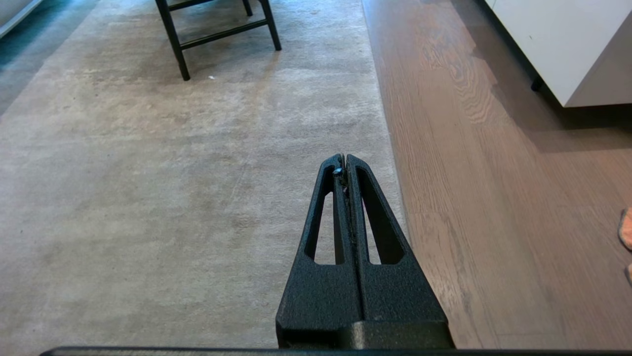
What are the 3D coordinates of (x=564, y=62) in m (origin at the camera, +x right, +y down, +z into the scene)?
(0.704, -0.345, 0.871)

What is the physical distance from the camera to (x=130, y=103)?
1197 millimetres

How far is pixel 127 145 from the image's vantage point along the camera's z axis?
1.067m

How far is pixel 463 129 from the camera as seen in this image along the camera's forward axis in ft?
3.328

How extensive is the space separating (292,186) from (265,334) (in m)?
0.399

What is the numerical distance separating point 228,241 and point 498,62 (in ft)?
3.941

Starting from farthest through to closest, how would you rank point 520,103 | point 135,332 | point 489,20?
point 489,20 → point 520,103 → point 135,332

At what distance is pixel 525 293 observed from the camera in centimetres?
70.4

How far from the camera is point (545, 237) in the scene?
779mm

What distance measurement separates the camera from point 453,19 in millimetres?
1422

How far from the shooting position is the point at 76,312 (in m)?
0.750

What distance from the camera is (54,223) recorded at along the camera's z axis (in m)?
0.902

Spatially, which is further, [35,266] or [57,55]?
[57,55]

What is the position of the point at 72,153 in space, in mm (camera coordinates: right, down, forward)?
(-818, -108, 1063)

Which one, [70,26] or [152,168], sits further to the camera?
[70,26]

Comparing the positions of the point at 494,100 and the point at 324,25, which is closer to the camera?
the point at 494,100

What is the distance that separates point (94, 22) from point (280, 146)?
1366 millimetres

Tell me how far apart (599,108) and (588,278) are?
2.154 feet

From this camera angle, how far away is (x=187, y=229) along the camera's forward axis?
2.821ft

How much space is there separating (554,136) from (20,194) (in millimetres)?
1671

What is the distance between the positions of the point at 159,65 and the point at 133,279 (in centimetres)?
95.1

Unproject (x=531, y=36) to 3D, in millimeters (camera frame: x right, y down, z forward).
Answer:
(707, -480, 1007)

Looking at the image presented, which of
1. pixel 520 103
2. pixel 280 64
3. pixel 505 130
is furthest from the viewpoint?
pixel 280 64
